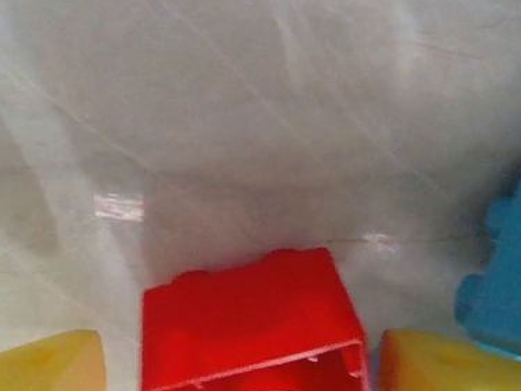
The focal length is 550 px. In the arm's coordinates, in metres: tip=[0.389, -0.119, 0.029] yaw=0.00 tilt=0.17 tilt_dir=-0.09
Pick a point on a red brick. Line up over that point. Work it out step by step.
Red brick: at (259, 365)
Spot straight below the gripper: (241, 358)
Offset right in the image ≈ 0.000 m
Offset up in the image ≈ 0.014 m
Image right, in the arm's axes = (cos(yaw), sin(yaw)) = (cos(0.00), sin(0.00)) = (1.000, 0.000)
Image up, in the arm's axes = (-sin(yaw), cos(yaw)) = (0.000, 1.000)
Move = offset right × image right + offset up × image up = 0.000 × (1.000, 0.000) + 0.014 × (0.000, 1.000) = (0.000, 0.014) m
Goal = tip + move = (0.389, -0.119) + (0.000, 0.014) = (0.389, -0.105) m
Length of the move = √(0.000² + 0.014²) = 0.014 m
Lined up before the move (within 0.02 m)? 0.014 < 0.02, so yes
